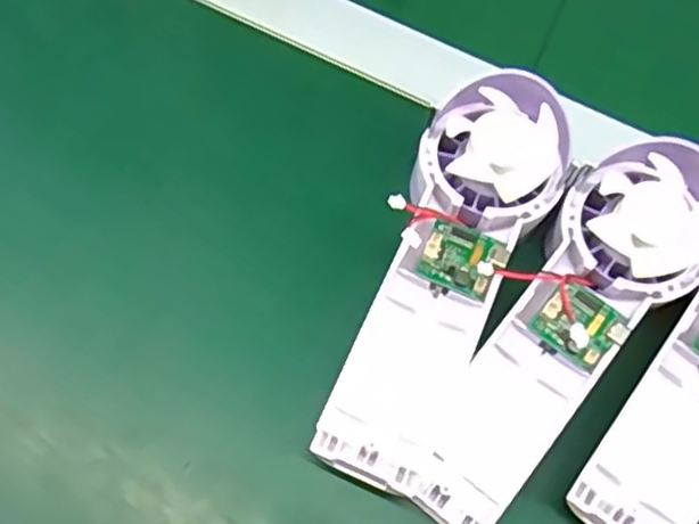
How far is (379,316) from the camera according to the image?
293 millimetres

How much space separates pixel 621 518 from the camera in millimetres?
273

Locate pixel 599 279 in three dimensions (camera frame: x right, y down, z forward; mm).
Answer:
(105, 7, 314)

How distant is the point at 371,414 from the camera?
0.921 ft

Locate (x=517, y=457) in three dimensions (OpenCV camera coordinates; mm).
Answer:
(64, 74, 284)

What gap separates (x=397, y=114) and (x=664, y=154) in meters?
0.144

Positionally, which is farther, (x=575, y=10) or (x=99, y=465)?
(x=575, y=10)

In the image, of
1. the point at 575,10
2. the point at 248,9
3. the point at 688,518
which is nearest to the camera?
the point at 688,518

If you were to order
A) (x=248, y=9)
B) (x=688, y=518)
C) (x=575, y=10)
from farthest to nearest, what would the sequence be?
1. (x=575, y=10)
2. (x=248, y=9)
3. (x=688, y=518)

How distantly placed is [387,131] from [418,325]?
0.139 m

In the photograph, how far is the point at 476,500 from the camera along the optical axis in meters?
0.275

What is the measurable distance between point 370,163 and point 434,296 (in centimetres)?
12.4

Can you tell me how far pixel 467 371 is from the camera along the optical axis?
0.976 feet

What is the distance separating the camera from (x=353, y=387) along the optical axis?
28.1 centimetres

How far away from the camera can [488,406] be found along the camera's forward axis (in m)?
0.293

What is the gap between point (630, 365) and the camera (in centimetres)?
29.3

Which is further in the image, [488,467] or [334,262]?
[334,262]

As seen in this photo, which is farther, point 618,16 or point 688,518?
point 618,16

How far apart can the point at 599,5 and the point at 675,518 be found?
92.1 centimetres

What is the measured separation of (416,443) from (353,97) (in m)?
0.200

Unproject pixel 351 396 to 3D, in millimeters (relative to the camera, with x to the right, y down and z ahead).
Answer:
(1, 51, 280)

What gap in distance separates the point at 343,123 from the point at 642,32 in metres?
0.817

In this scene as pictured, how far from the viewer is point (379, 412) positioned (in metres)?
0.282
